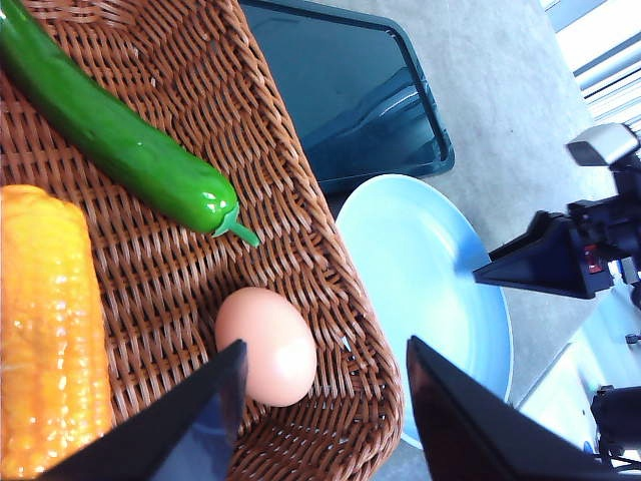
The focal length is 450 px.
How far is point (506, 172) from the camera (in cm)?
55.3
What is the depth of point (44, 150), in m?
0.209
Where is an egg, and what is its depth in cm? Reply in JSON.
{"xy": [265, 347], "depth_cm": 20.8}
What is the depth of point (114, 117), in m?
0.209
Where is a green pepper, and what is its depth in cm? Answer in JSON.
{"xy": [121, 139], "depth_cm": 20.7}
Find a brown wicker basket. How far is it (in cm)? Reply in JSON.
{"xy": [299, 199], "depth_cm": 23.8}
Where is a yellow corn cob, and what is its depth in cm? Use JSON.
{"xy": [45, 321], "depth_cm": 14.8}
